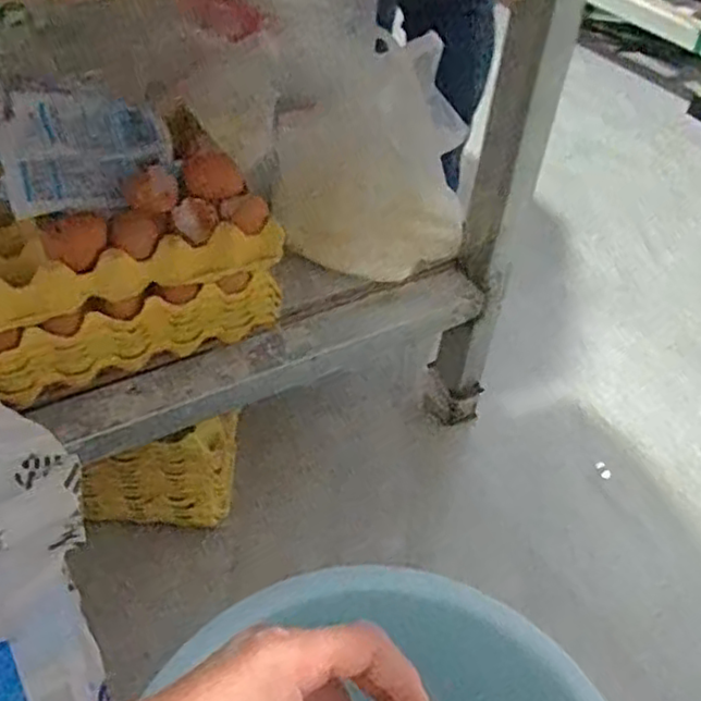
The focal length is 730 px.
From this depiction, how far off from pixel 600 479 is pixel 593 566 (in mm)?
115

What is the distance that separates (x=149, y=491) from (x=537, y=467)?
517 mm

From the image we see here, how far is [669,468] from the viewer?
979 millimetres

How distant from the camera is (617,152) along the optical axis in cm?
162.0

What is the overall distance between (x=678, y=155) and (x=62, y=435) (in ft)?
4.97

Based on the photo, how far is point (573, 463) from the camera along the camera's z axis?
0.99 m

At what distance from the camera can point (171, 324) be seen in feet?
2.17

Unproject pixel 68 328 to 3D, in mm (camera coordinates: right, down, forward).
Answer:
(-237, -19, 610)

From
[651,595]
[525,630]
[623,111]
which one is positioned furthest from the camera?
[623,111]

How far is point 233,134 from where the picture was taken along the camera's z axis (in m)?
1.05

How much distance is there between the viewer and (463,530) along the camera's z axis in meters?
0.97

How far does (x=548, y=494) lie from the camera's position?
0.97m

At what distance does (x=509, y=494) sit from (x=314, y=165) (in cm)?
50.6

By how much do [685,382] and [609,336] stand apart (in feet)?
0.42

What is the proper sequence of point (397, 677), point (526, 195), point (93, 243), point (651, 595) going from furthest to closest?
point (651, 595), point (526, 195), point (93, 243), point (397, 677)

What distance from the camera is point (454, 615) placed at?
505mm

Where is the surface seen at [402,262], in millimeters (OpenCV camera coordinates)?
(60, -101, 840)

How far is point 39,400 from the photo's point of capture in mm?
674

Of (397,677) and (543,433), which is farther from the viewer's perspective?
(543,433)

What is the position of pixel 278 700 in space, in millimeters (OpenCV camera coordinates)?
(-31, 148, 308)

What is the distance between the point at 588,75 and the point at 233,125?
1.16 metres

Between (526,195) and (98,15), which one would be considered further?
(98,15)

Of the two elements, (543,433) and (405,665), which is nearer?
(405,665)
